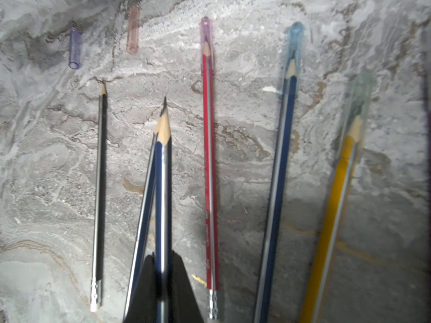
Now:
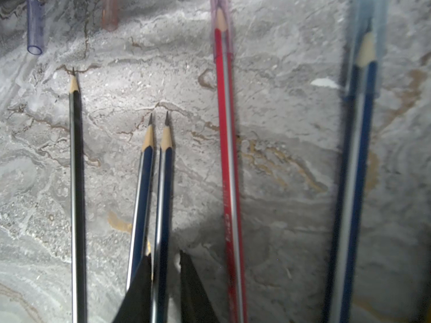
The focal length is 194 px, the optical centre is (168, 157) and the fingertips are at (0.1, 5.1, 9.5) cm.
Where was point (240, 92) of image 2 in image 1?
[218, 95]
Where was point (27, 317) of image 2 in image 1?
[54, 264]
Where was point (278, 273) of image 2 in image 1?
[239, 211]
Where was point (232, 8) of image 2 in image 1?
[214, 41]
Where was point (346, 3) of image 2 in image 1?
[283, 41]
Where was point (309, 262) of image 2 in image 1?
[258, 201]
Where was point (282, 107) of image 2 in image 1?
[244, 104]
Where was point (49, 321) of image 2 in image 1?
[73, 264]
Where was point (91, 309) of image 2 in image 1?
[106, 251]
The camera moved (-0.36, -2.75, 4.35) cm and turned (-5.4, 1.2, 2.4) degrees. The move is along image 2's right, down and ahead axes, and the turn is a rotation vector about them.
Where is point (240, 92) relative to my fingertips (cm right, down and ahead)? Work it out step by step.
Match in image 1: (218, 95)
Lens distortion: small
Without the rotation = (218, 95) rotated by (5.4, -1.2, -2.4) degrees = (212, 72)
Shift in x = 212 - 240 = -28 px
Pixels from centre = 212 - 168 = 44 px
Depth = (focal length * move right - pixels from centre * move ahead) / shift = (194 * (-0.36) - 44 * 4.35) / (-28) = (-69.84 - 191.4) / (-28) = -261.24 / (-28) = 9.3 cm
Right of the camera: about 3.5 cm
Down from the camera: about -2.9 cm
From the fingertips = (right, down, depth) - fingertips = (3.5, -2.9, 9.3) - (0.1, 5.1, 9.5) = (3.4, -8.0, -0.2) cm
Between the fingers? no
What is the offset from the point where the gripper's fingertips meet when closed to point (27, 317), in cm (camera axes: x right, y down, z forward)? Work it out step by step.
Match in image 1: (54, 264)
Lens distortion: small
Without the rotation = (54, 264) rotated by (5.4, -1.2, -2.4) degrees = (58, 247)
Shift in y = 247 - 317 = -70 px
Pixels from centre = 247 - 157 = 90 px
Depth = (focal length * move down - pixels from centre * move ahead) / shift = (194 * (-2.75) - 90 * 4.35) / (-70) = (-533.5 - 391.5) / (-70) = -925 / (-70) = 13.2 cm
Right of the camera: about -9.5 cm
Down from the camera: about 10.2 cm
From the fingertips = (right, down, depth) - fingertips = (-9.5, 10.2, 13.2) - (0.1, 5.1, 9.5) = (-9.6, 5.1, 3.7) cm
Between the fingers? no
